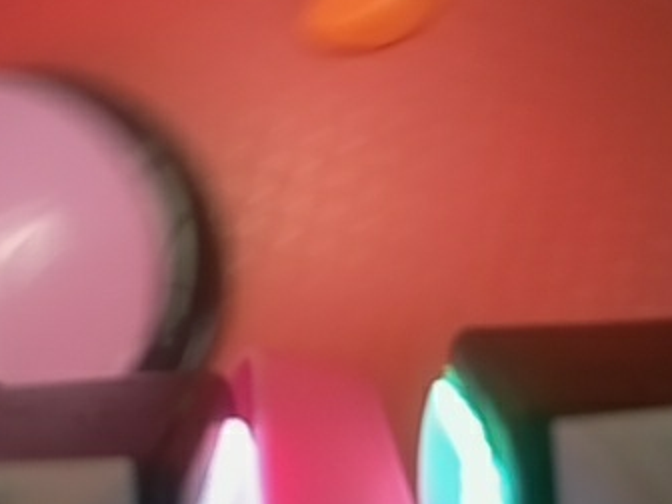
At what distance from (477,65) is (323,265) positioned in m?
0.061

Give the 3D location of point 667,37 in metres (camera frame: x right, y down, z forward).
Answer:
(0.084, -0.054, 0.160)

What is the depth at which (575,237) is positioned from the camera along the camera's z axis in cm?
15.5

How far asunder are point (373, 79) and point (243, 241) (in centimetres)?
4.9

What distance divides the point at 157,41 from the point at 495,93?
81mm

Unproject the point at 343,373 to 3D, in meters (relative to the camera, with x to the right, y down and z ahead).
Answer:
(0.002, 0.027, 0.150)

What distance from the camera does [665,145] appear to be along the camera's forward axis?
0.159 metres

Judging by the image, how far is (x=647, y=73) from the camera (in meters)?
0.159

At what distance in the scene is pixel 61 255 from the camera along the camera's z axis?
0.115m

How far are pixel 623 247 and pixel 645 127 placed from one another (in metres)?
0.031

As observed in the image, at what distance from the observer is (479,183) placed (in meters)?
0.154

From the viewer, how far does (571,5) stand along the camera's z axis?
6.24 inches

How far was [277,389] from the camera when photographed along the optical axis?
0.147 m

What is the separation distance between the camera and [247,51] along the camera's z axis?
152mm

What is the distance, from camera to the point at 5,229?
11.4 centimetres

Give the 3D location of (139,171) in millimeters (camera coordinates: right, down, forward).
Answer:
(-36, -15, 120)

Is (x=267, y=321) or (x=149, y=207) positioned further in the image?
(x=267, y=321)

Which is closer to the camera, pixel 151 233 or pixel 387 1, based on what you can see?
pixel 151 233

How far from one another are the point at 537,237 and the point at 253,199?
0.219 ft

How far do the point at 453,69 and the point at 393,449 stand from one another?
0.288ft

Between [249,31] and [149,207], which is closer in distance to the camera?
[149,207]
